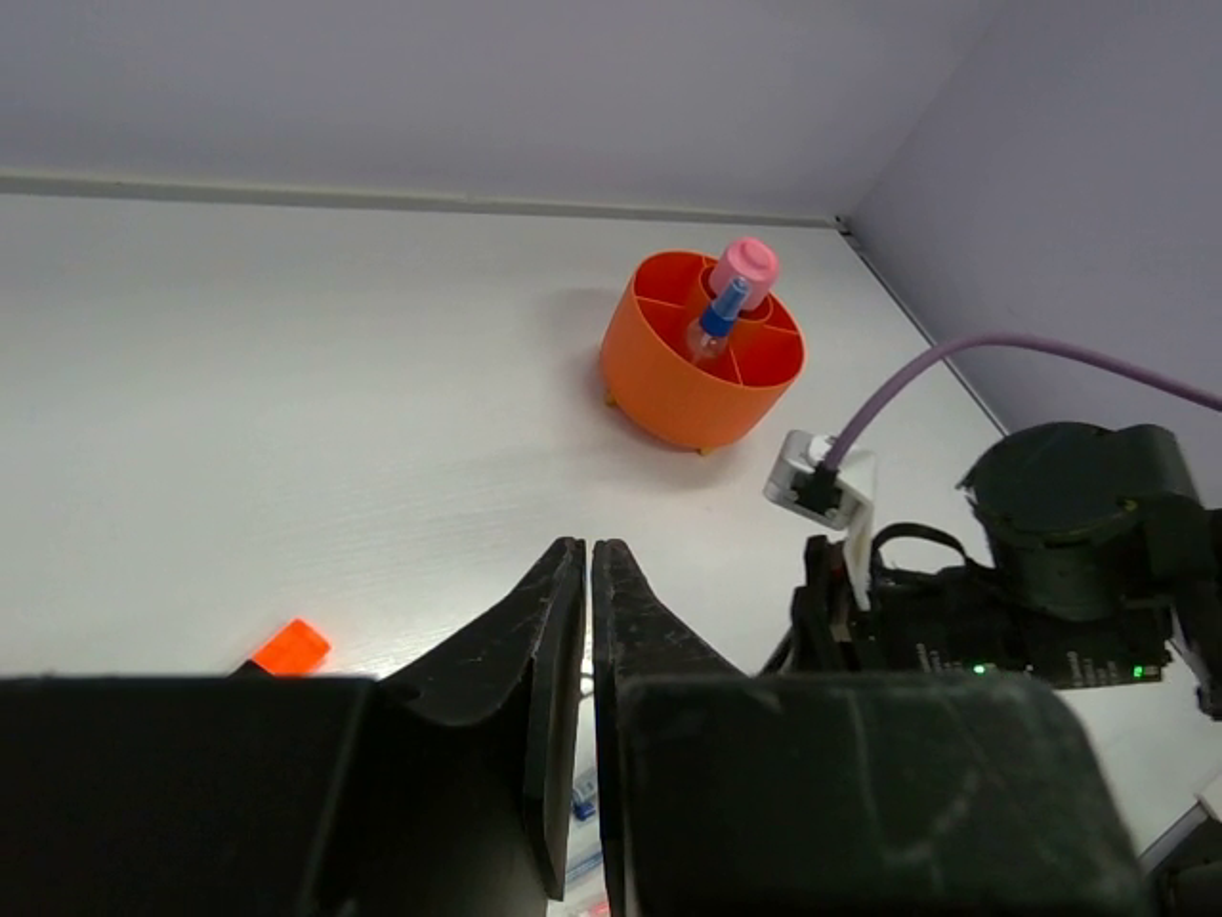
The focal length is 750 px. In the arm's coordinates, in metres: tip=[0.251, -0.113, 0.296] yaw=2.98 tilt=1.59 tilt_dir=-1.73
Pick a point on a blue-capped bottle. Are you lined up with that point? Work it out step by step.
Blue-capped bottle: pixel (711, 329)
Going straight down, the gripper lands at: (386, 864)
Error right in the image ≈ 0.141 m
Error up in the image ≈ 0.319 m
Image right, in the arm's axes = (cos(yaw), sin(yaw)) = (cos(2.98), sin(2.98)) = (-0.987, 0.161)
Image up, in the arm's axes = (-sin(yaw), cos(yaw)) = (-0.161, -0.987)
Move = error right * image right + error up * image up = 0.141 * (-0.987, 0.161) + 0.319 * (-0.161, -0.987) = (-0.191, -0.292) m
Goal = tip + move = (0.251, -0.113) + (-0.191, -0.292) = (0.060, -0.405) m
Length of the move = sqrt((-0.191)^2 + (-0.292)^2) = 0.349 m
Lined up (within 0.02 m)? 0.349 >= 0.02, so no
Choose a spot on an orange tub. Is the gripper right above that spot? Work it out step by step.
Orange tub: pixel (707, 405)
Going straight down, the gripper lands at: (386, 864)
Error right in the image ≈ 0.163 m
Error up in the image ≈ 0.302 m
Image right, in the arm's axes = (cos(yaw), sin(yaw)) = (cos(2.98), sin(2.98)) = (-0.987, 0.161)
Image up, in the arm's axes = (-sin(yaw), cos(yaw)) = (-0.161, -0.987)
Move = error right * image right + error up * image up = 0.163 * (-0.987, 0.161) + 0.302 * (-0.161, -0.987) = (-0.210, -0.272) m
Goal = tip + move = (0.251, -0.113) + (-0.210, -0.272) = (0.041, -0.385) m
Length of the move = sqrt((-0.210)^2 + (-0.272)^2) = 0.344 m
Lined up (within 0.02 m)? 0.344 >= 0.02, so no
